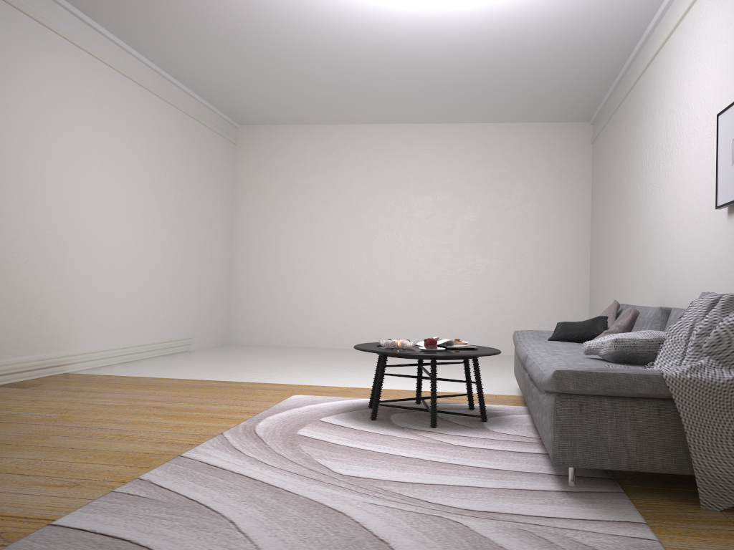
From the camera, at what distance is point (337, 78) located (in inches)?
283

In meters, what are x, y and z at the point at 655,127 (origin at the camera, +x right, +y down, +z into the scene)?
(2.26, -1.27, 5.46)

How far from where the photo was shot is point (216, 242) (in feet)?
28.6

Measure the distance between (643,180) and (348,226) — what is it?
4.37m

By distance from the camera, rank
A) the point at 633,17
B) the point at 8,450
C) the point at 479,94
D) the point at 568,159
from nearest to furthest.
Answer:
the point at 8,450, the point at 633,17, the point at 479,94, the point at 568,159

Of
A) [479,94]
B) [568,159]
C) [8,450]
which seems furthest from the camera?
[568,159]

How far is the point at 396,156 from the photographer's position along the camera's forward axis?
29.5 feet

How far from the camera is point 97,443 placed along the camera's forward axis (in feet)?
10.3

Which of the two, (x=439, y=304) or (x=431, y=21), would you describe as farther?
(x=439, y=304)

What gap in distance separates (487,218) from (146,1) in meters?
5.07

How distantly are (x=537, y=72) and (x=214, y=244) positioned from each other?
474 cm

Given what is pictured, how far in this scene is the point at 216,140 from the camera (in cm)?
866

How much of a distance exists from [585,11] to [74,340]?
5.31 metres

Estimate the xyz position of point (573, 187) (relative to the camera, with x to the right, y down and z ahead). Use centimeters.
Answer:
(246, -121, 865)

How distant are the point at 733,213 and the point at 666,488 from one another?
6.04 ft

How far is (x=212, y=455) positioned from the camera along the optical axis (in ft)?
9.58

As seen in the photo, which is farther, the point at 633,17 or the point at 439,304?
the point at 439,304

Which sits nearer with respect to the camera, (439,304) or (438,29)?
(438,29)

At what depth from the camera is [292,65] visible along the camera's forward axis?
6.81 metres

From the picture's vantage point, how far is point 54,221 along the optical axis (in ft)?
17.8

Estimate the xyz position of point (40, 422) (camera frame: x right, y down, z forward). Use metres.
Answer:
(-1.97, 0.83, 3.56)

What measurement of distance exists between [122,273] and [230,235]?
2823 millimetres

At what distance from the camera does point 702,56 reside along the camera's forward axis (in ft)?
14.2
